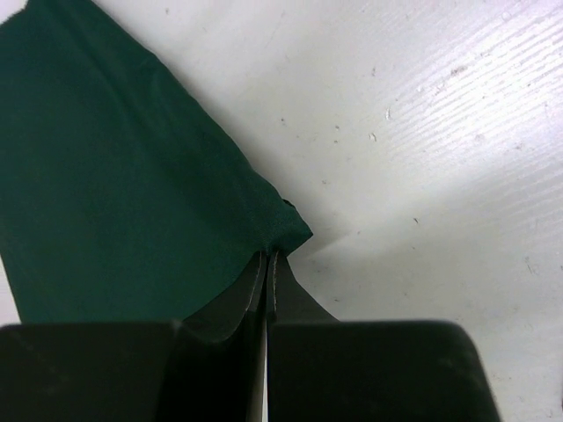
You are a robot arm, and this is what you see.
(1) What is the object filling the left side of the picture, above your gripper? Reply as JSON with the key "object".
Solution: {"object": "dark green cloth"}
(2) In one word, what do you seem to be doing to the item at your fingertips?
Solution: Grasping
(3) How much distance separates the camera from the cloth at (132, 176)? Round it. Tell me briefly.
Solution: 9in, roughly.
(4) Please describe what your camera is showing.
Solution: Your black gripper fingers are closed at the corner of a dark green cloth on a pale, speckled surface.
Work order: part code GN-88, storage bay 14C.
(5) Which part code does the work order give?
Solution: The work order gives the part code GN-88.
